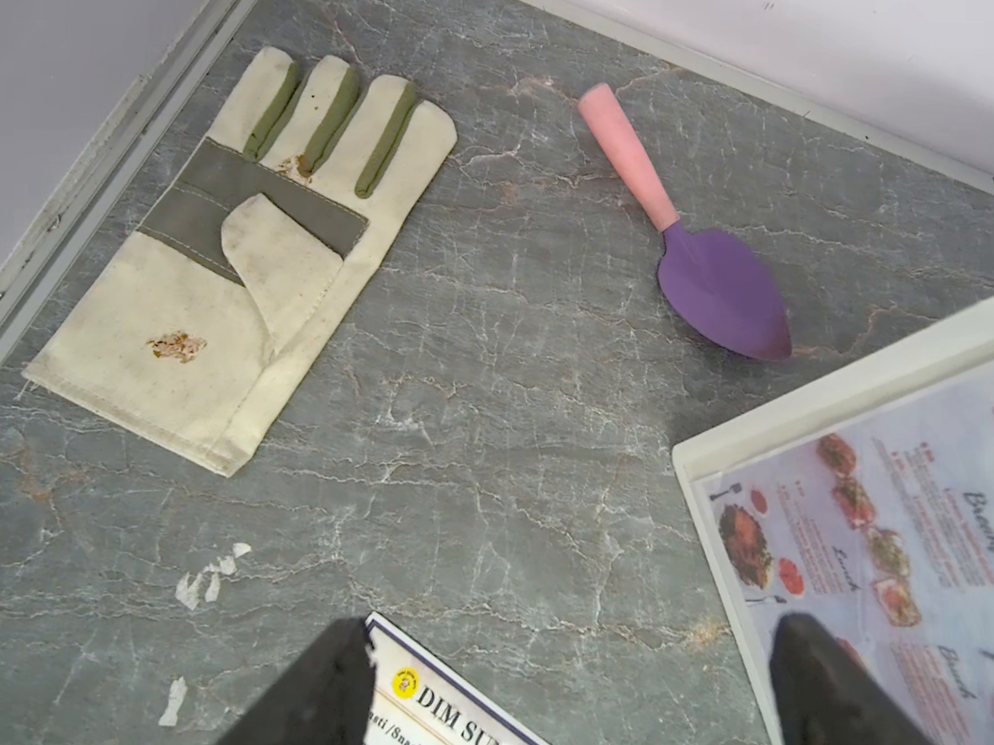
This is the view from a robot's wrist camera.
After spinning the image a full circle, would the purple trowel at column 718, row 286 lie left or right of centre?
right
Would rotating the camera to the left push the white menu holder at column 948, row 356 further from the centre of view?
yes
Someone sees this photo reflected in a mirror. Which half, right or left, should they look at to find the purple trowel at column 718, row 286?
left
